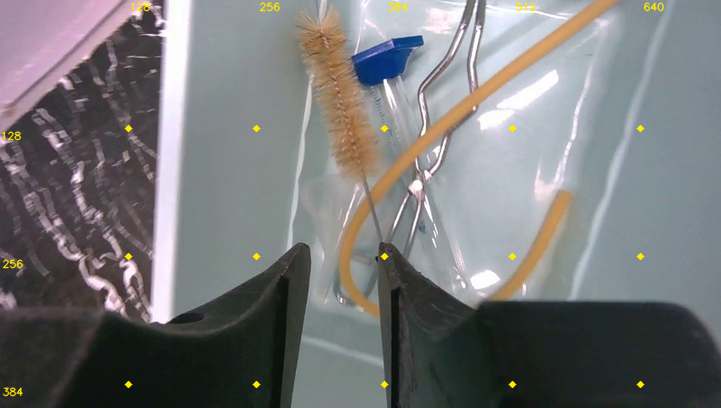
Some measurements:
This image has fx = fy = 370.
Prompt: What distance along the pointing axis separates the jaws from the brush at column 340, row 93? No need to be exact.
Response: 9cm

